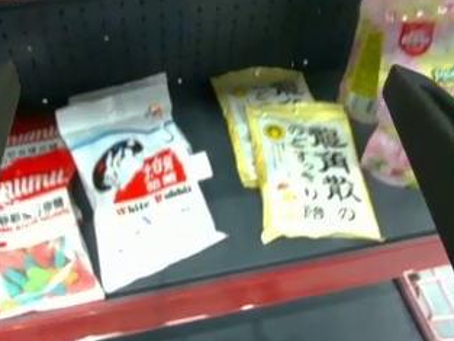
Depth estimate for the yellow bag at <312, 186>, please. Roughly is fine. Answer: Looks like 55 centimetres.
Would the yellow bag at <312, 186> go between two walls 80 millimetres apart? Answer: Nope.
